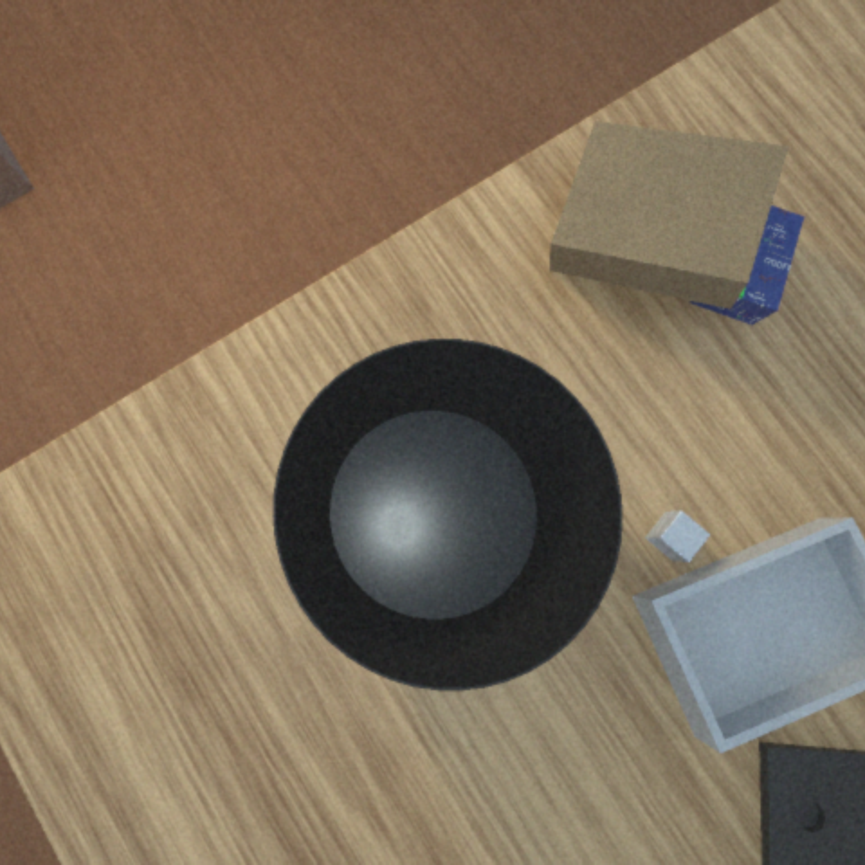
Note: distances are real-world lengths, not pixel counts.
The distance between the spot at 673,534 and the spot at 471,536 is 15.7 cm.
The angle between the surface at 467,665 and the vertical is 13 deg.
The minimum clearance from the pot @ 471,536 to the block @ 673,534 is 7.8 cm.
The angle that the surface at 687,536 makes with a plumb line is 90 deg.
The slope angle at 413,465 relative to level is 0 deg.
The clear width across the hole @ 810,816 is 2.2 cm.
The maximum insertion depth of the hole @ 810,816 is 0.7 cm.
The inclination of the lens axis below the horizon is 79 deg.
